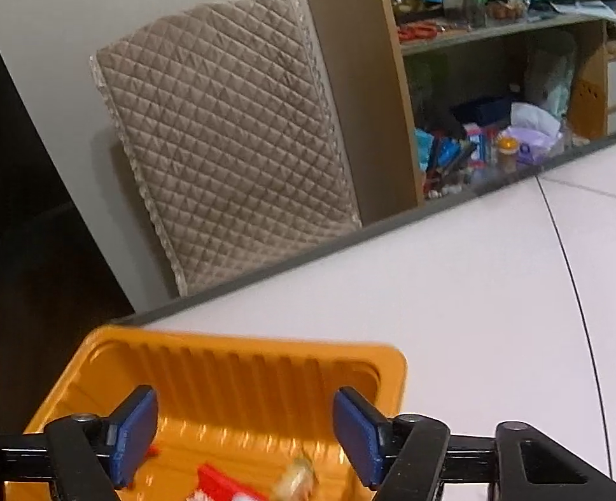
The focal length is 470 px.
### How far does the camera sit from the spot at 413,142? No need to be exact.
89 cm

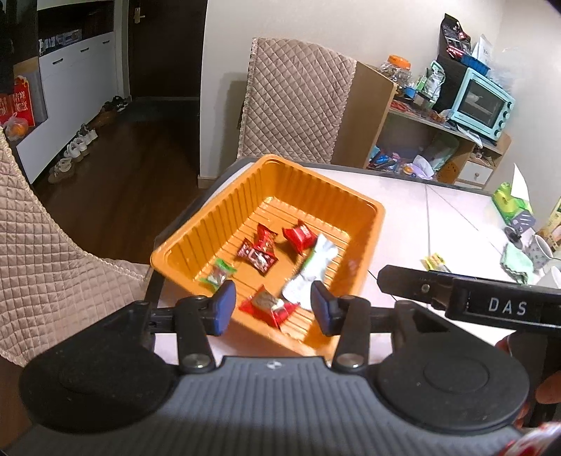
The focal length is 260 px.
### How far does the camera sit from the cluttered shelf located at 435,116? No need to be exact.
96 cm

